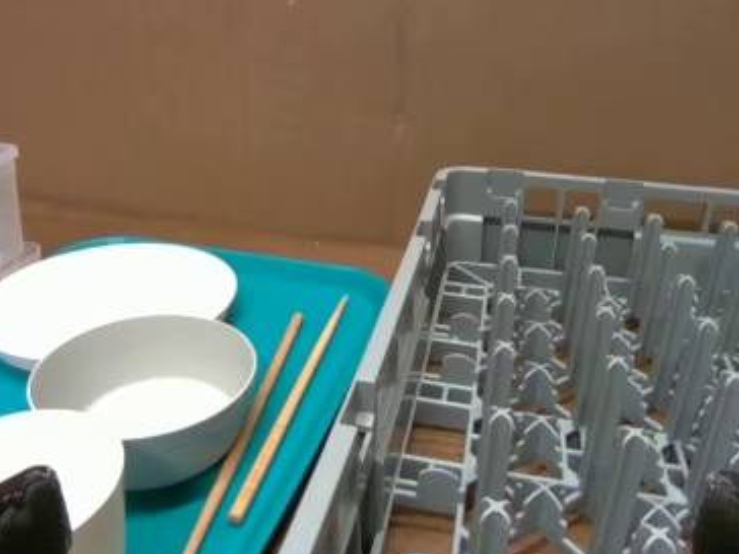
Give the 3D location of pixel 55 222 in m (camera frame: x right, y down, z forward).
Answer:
(-0.330, -0.058, 0.694)

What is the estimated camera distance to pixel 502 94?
56.4 cm

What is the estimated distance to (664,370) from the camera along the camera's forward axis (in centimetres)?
41.4

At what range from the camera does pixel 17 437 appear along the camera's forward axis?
0.257 metres

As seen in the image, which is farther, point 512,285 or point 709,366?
point 512,285

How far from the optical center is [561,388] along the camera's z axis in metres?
0.406

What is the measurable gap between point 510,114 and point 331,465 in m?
0.425

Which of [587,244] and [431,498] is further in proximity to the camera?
[587,244]

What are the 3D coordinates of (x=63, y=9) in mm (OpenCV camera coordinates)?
(-301, -264, 644)

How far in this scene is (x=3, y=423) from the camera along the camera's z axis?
10.25 inches

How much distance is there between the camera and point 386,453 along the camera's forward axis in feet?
0.971

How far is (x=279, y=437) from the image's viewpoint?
1.231 ft

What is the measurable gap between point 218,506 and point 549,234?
341mm

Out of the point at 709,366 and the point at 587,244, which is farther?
the point at 587,244

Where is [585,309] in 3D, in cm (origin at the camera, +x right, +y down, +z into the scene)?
(13.8, 2.1, 41.8)

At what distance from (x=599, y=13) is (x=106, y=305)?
1.491 feet

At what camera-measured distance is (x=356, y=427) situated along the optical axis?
236 mm

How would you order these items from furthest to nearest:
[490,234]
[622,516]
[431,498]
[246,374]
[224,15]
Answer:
[224,15]
[490,234]
[246,374]
[431,498]
[622,516]

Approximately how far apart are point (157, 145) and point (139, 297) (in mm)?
217

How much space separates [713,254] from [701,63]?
15.9 centimetres

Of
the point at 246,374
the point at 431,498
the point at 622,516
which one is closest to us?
the point at 622,516

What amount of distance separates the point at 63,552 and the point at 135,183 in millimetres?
664

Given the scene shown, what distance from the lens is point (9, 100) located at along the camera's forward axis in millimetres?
711
